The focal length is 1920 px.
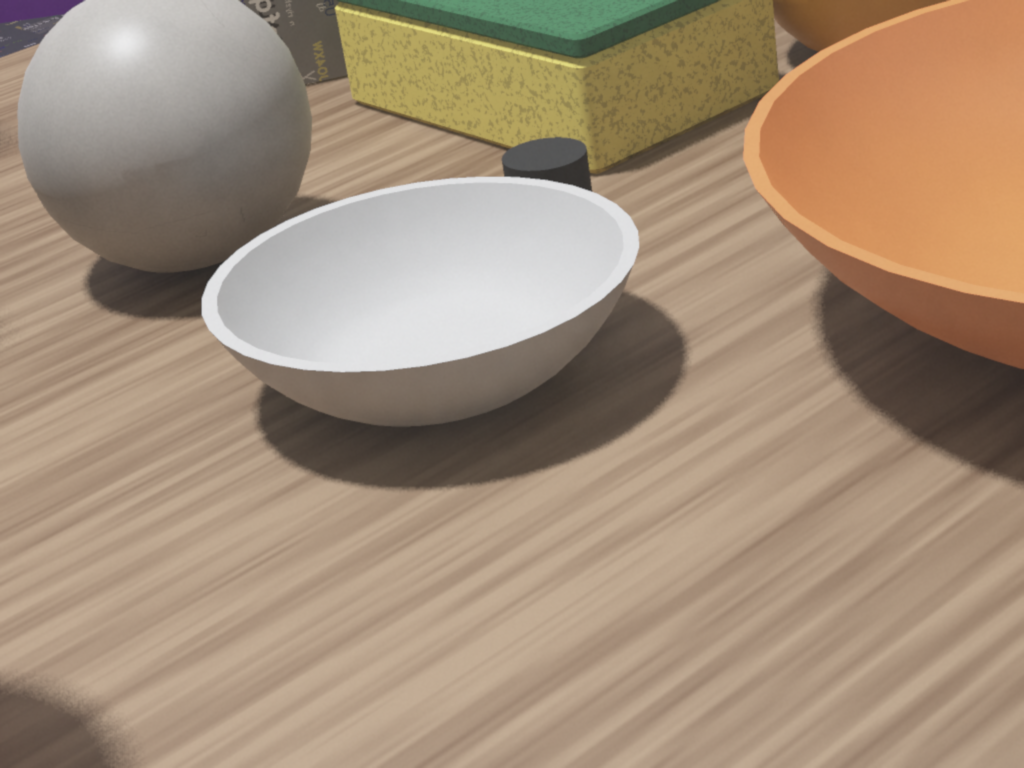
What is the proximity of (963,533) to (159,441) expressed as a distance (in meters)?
0.159

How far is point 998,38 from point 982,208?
0.047 metres

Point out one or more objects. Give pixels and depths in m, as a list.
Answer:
- bowl (424, 296): 0.407 m

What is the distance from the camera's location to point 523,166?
17.21 inches

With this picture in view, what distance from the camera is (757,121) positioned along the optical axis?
1.251 ft

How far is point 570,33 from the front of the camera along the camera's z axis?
17.82 inches

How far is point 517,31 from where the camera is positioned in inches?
18.35

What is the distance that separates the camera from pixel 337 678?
0.302 meters

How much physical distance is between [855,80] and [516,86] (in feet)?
0.318

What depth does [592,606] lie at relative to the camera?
30.9 cm

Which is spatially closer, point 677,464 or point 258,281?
point 677,464

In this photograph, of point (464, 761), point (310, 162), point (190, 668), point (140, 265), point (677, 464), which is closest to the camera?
point (464, 761)

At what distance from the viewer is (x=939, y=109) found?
419 mm

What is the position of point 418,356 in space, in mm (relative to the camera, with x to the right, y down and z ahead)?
(-19, -6, 387)

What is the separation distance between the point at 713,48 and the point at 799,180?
0.355 ft

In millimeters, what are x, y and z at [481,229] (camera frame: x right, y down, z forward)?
(-7, -33, 409)

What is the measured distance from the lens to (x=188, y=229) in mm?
422

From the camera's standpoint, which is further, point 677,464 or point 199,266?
point 199,266
